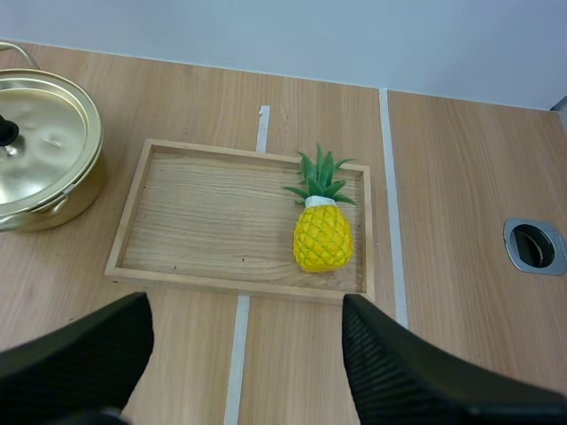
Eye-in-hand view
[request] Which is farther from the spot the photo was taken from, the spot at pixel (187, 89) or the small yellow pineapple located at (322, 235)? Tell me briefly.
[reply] I'd go with the spot at pixel (187, 89).
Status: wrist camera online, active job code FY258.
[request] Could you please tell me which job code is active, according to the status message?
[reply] The active job code is FY258.
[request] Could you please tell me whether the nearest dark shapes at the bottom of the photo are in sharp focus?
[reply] No, they look blurry
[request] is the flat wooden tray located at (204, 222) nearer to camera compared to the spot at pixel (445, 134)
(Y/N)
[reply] Y
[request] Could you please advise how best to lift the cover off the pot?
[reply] Grip its knob from above
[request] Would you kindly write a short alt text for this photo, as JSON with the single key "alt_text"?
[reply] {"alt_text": "A toy-like pineapple in a shallow wooden tray on a wood-grain table, with a gold-coloured pot to the left."}
